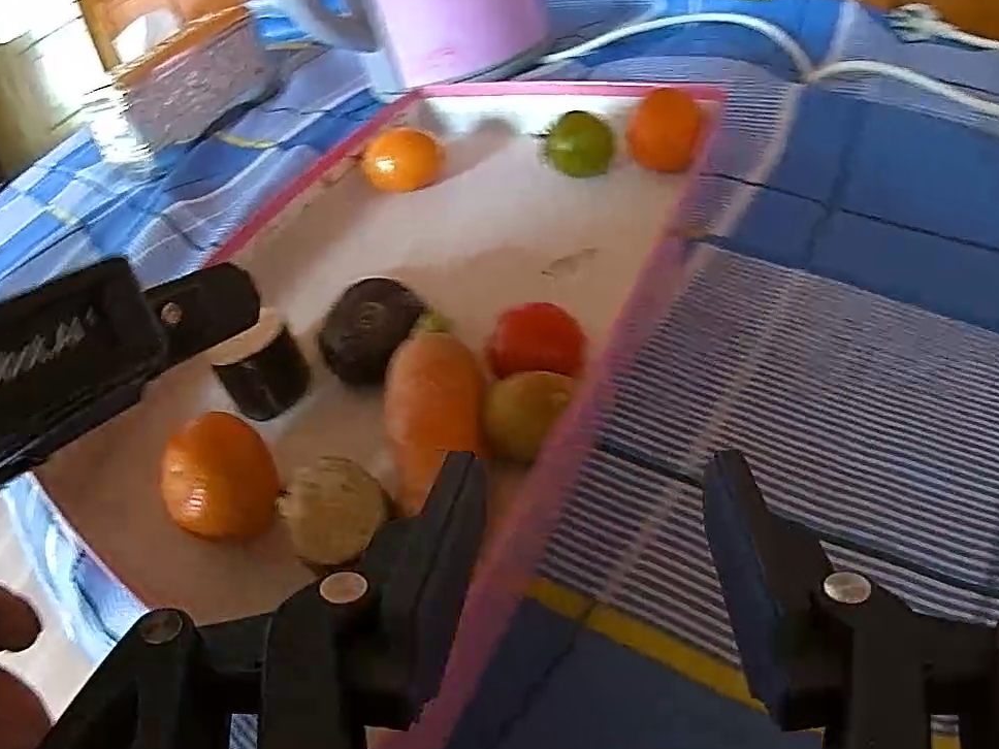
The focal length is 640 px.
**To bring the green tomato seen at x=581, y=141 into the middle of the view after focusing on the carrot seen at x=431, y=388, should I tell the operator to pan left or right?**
right

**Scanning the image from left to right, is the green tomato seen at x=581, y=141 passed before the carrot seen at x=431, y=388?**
no

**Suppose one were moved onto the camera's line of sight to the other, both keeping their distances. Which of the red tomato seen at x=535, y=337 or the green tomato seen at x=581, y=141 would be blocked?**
the green tomato

